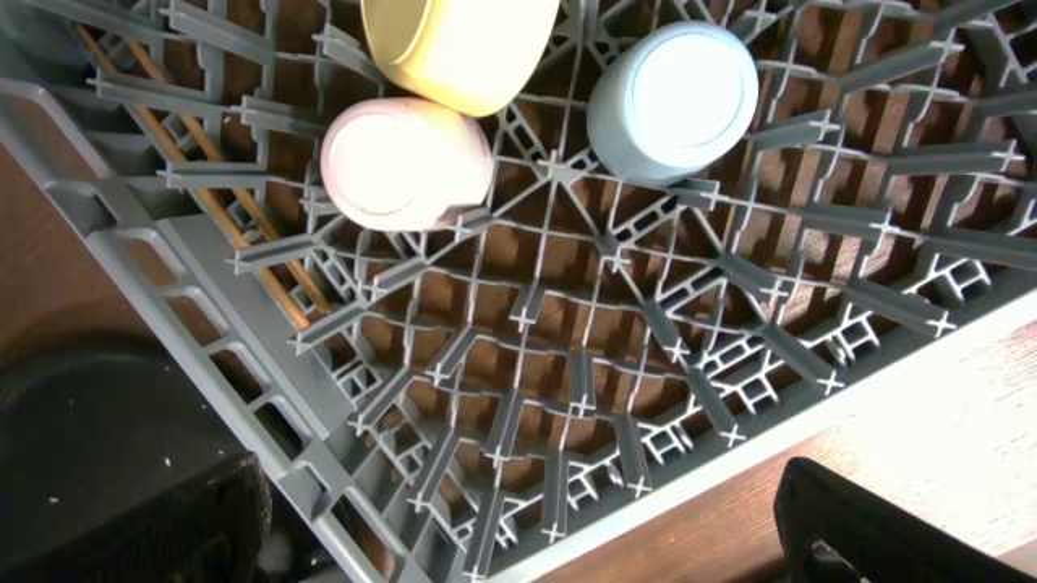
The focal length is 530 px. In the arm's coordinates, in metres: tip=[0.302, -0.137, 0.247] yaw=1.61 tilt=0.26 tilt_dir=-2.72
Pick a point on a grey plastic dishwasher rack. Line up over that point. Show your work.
Grey plastic dishwasher rack: at (354, 462)
Spot straight below the gripper: (556, 272)
Error right in the image ≈ -0.125 m
Error up in the image ≈ -0.117 m
Image right, in the arm's axes = (cos(yaw), sin(yaw)) = (cos(1.61), sin(1.61)) = (-0.039, 0.999)
Image up, in the arm's axes = (-sin(yaw), cos(yaw)) = (-0.999, -0.039)
Move = error right * image right + error up * image up = -0.125 * (-0.039, 0.999) + (-0.117) * (-0.999, -0.039) = (0.122, -0.120) m
Target = tip + move = (0.302, -0.137) + (0.122, -0.120) = (0.424, -0.257) m
Length of the move = sqrt(0.122^2 + (-0.120)^2) = 0.171 m
Already lined up (within 0.02 m)? 0.171 >= 0.02, so no
